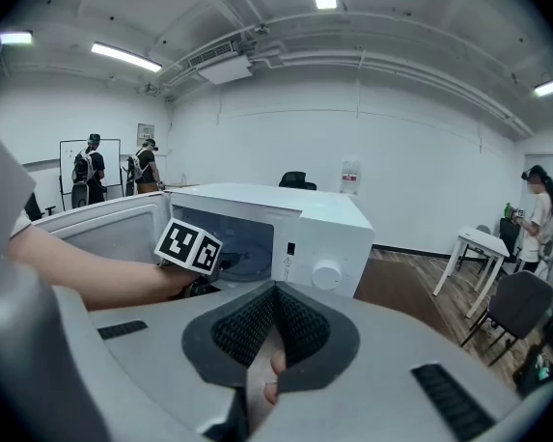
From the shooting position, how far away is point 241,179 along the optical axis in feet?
8.74

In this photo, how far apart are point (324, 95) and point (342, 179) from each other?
4.630 feet

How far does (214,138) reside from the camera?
263.4 cm

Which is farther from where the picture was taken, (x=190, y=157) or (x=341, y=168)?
(x=190, y=157)

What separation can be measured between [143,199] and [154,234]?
9.3 cm

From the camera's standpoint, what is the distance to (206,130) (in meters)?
2.66

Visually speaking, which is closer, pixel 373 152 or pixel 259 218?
pixel 259 218

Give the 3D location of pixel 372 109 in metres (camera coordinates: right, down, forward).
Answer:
(1.445, -1.669, 1.609)

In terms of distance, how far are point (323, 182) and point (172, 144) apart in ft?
12.86

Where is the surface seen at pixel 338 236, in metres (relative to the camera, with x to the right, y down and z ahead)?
(0.076, 0.020, 0.171)

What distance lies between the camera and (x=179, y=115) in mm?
2807

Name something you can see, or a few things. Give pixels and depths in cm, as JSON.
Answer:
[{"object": "microwave", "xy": [306, 227], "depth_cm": 18.5}]

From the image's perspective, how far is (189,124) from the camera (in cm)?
277.2

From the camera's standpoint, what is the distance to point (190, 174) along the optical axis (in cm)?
310.9

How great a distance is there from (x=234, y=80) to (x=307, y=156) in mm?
2250

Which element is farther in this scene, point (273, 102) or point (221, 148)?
point (221, 148)

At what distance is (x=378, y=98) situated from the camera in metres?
1.51

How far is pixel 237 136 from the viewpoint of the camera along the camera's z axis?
96.82 inches
